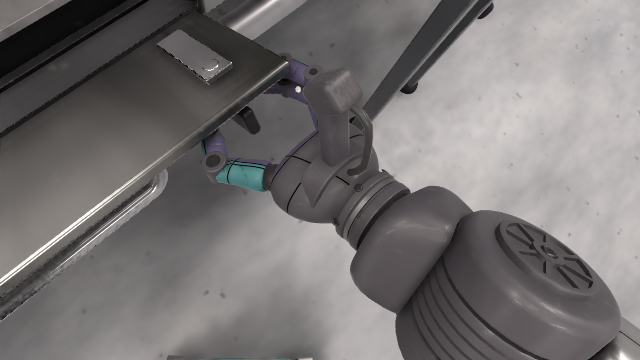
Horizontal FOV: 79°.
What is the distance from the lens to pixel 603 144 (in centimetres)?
128.5

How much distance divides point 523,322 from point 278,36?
3.788 ft

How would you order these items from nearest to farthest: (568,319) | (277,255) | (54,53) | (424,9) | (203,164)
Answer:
1. (568,319)
2. (203,164)
3. (54,53)
4. (277,255)
5. (424,9)

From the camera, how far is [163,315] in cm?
94.5

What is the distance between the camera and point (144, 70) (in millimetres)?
234

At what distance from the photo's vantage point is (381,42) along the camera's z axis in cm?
121.5

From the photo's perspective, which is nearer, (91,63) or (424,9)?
(91,63)

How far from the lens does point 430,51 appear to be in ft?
2.241

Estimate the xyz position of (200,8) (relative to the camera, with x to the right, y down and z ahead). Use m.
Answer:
(-0.082, -0.118, 0.268)

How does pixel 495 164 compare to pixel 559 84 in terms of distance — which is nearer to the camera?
pixel 495 164

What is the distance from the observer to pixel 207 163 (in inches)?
7.89

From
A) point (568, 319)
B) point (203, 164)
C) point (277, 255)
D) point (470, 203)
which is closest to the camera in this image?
point (568, 319)

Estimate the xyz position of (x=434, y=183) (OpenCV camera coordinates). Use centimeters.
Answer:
(33.8, 1.0, 114.6)

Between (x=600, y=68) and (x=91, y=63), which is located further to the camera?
(x=600, y=68)

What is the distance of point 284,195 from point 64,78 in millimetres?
178

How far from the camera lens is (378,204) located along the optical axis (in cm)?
16.4

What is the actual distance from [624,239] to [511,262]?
1422 mm

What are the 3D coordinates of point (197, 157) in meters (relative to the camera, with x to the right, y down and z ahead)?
(-0.328, -0.060, 1.039)

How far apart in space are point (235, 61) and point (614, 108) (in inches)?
60.50

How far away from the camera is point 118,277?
0.945 m

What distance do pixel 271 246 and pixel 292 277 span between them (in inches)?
3.86

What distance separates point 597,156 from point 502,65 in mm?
430

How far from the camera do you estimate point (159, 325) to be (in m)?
0.939
